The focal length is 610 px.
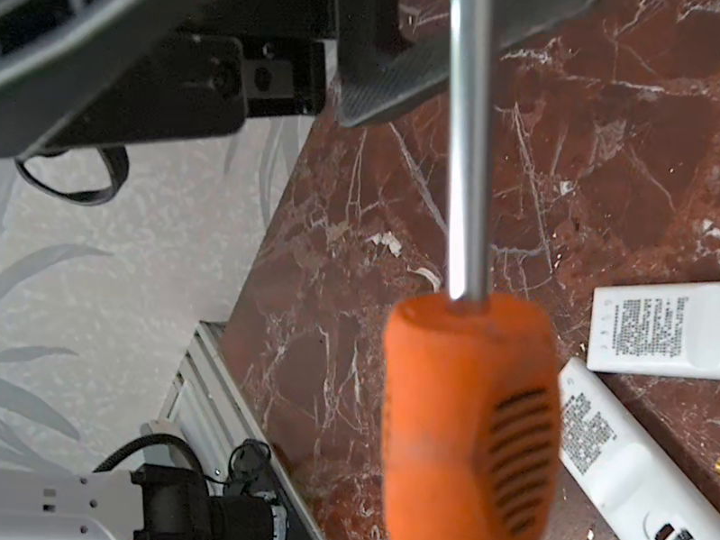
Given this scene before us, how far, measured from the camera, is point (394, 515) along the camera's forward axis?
67 mm

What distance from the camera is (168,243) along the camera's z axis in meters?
0.79

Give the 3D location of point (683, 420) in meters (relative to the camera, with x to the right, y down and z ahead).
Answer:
(0.183, 0.080, 0.315)

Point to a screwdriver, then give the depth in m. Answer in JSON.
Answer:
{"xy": [460, 485], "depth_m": 0.062}

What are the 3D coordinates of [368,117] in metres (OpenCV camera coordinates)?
(0.003, -0.037, 0.168)

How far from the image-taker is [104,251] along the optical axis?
2.486 feet

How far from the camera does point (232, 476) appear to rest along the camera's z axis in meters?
0.65

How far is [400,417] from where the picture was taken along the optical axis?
0.07 m

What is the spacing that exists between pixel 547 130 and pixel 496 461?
420 mm

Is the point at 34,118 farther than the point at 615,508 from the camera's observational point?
No

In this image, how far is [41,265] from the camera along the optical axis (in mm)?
736

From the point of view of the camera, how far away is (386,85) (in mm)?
159

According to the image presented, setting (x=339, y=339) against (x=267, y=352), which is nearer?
(x=339, y=339)

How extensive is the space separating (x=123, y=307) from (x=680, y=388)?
662 millimetres

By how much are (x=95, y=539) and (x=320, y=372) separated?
0.745 ft

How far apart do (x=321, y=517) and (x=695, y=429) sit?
347 mm

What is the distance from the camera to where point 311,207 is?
0.69 metres

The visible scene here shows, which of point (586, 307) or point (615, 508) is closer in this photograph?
point (615, 508)
